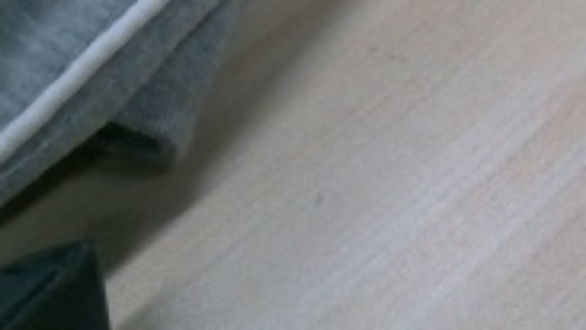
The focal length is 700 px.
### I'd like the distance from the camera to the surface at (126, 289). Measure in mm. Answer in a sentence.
The range from the camera to the surface at (126, 289) is 109 mm.

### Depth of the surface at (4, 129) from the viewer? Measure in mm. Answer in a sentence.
Looking through the camera, the surface at (4, 129) is about 94 mm away.

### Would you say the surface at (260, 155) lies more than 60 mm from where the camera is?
Yep

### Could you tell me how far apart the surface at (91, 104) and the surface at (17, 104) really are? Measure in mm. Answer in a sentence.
The distance from the surface at (91, 104) to the surface at (17, 104) is 9 mm.

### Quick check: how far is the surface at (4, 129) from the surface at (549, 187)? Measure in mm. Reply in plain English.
Straight-line distance, the surface at (4, 129) to the surface at (549, 187): 82 mm.

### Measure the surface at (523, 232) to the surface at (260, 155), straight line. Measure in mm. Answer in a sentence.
The segment joining the surface at (523, 232) and the surface at (260, 155) has a length of 45 mm.

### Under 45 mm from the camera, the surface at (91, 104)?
Nope

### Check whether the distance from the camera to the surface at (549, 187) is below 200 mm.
Yep

